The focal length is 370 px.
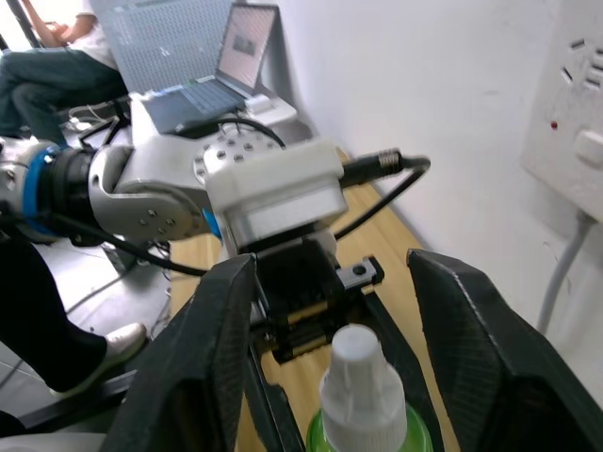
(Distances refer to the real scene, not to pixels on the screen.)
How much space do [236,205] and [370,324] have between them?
0.271ft

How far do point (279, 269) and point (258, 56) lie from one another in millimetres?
835

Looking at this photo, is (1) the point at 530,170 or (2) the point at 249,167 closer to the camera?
(2) the point at 249,167

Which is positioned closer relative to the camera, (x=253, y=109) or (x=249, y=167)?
(x=249, y=167)

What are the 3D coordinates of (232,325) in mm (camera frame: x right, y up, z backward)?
(-14, -19, -72)

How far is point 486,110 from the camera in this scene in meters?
0.27

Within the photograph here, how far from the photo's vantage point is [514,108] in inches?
9.57

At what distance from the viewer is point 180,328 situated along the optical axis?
0.07 meters

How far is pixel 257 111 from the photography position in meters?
0.85

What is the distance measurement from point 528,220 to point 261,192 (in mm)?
222

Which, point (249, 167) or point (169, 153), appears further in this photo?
point (169, 153)

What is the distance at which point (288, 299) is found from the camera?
150 mm

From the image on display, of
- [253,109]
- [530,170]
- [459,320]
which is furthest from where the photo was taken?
[253,109]

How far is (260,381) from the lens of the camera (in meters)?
0.14

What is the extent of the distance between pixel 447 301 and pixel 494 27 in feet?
0.80

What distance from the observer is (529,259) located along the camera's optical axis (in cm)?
26.8

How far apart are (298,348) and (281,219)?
7.0 centimetres

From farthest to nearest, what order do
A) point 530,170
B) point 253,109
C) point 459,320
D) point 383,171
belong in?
point 253,109 > point 530,170 > point 383,171 > point 459,320

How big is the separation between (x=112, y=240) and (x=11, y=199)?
0.202 ft

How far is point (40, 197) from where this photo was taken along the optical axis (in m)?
0.22

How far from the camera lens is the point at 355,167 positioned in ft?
0.48

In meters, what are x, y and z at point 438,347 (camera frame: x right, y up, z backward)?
(0.031, -0.027, -0.083)

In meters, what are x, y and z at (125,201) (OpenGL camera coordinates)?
(-0.103, 0.016, -0.215)
